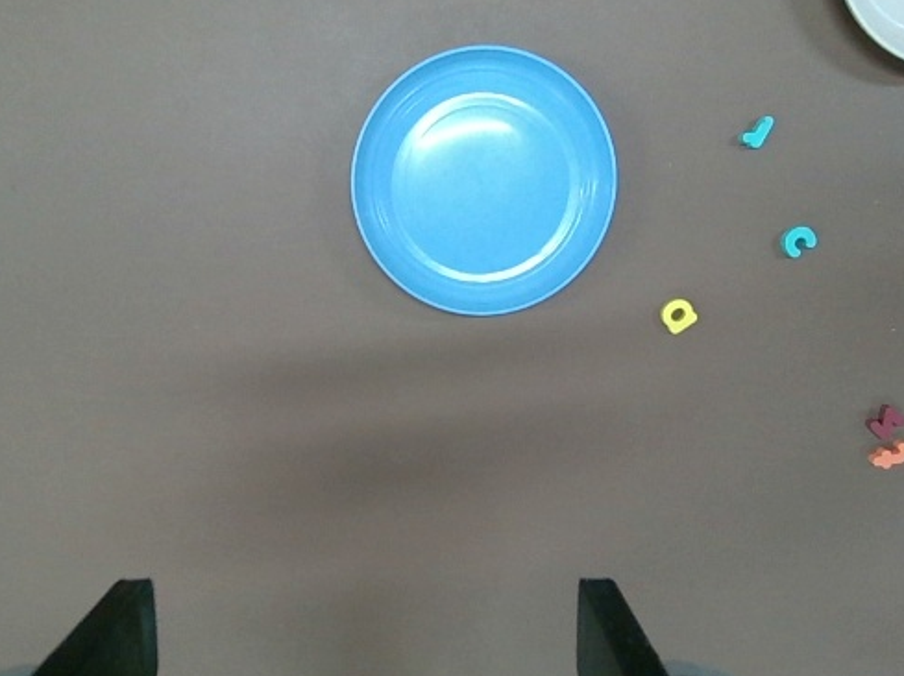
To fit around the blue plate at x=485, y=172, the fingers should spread 19.7 cm.
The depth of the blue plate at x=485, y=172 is 54.5 cm.
